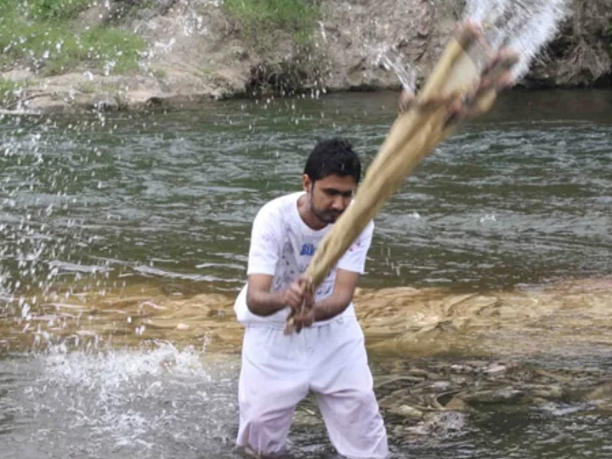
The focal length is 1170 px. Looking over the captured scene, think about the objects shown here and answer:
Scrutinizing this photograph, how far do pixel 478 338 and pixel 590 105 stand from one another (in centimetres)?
1342

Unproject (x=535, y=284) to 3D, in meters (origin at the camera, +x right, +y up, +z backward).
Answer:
(1.79, -0.43, -9.13)

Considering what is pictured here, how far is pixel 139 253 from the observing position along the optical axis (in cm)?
1015

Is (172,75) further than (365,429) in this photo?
Yes

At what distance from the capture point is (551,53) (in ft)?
77.1

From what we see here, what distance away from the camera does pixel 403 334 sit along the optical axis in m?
7.61

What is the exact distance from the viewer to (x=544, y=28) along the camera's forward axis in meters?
23.6

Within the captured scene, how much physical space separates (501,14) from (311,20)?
3.75 meters

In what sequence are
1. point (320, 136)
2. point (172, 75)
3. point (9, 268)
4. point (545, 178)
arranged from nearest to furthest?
1. point (9, 268)
2. point (545, 178)
3. point (320, 136)
4. point (172, 75)

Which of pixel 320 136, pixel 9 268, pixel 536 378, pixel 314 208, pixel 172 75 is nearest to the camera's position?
pixel 314 208

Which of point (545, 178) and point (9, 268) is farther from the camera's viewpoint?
point (545, 178)

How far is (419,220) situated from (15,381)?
18.6ft

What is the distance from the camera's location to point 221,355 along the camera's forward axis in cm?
718

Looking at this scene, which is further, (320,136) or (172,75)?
(172,75)

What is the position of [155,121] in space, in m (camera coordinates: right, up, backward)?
(-2.27, 1.62, -17.56)

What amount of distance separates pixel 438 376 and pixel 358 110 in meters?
13.0

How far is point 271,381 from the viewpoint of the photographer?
4.94 meters

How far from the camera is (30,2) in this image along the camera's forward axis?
22218 mm

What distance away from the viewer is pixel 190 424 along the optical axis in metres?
5.89

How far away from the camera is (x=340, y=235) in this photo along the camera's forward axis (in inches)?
174

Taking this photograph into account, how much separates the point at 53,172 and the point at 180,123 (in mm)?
3585

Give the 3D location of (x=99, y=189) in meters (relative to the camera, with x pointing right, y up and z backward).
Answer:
(-2.31, 0.45, -13.04)

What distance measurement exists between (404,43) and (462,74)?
18680 millimetres
